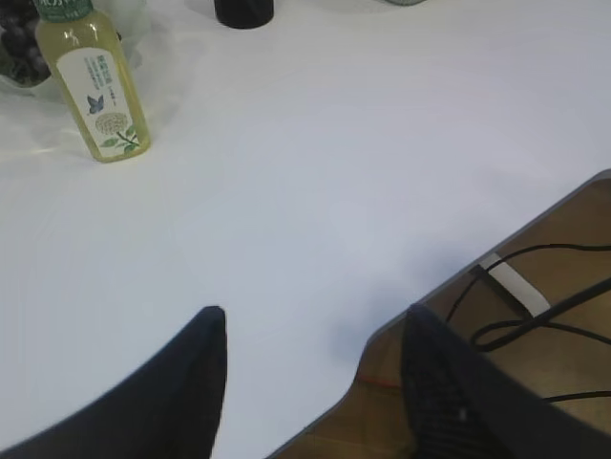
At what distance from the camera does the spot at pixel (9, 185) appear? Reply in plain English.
The spot at pixel (9, 185) lies at roughly 457 mm from the camera.
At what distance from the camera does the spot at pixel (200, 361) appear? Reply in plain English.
The spot at pixel (200, 361) lies at roughly 94 mm from the camera.
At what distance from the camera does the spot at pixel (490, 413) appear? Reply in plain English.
The spot at pixel (490, 413) lies at roughly 73 mm from the camera.
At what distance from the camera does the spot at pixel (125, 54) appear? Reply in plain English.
The spot at pixel (125, 54) lies at roughly 555 mm from the camera.
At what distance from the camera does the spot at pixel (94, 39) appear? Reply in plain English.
The spot at pixel (94, 39) lies at roughly 382 mm from the camera.
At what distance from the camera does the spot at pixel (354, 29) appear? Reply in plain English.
The spot at pixel (354, 29) lies at roughly 630 mm from the camera.
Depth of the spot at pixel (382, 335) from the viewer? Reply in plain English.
The spot at pixel (382, 335) has a depth from the camera of 374 mm.
